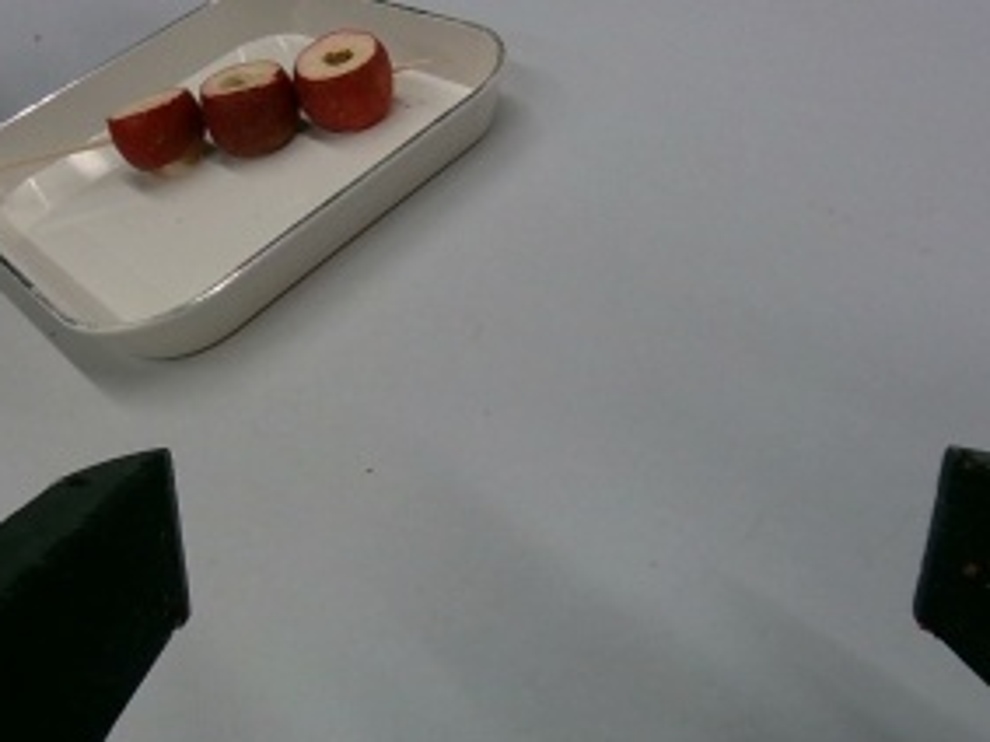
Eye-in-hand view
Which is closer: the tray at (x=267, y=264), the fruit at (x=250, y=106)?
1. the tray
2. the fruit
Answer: 1. the tray
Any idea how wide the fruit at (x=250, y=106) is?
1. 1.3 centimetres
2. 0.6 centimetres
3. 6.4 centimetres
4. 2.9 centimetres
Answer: 4. 2.9 centimetres
